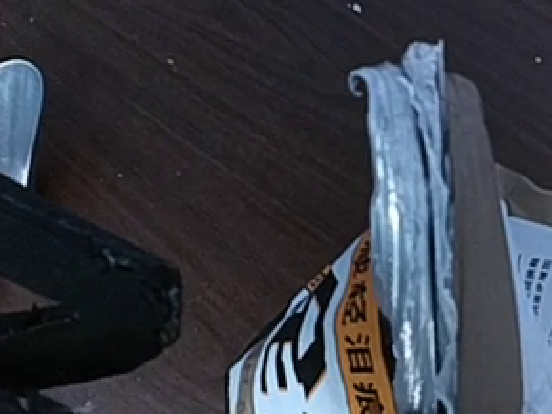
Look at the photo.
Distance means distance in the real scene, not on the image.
Prompt: Could you work out the distance between pixel [20, 132] and pixel [106, 145]?
Response: 6.8 centimetres

Prompt: Check: pixel [157, 380] nearer than 71 centimetres to camera? True or false?
Response: True

Prompt: What's nearer the camera in this picture, pixel [106, 145] or pixel [276, 397]?
Response: Pixel [276, 397]

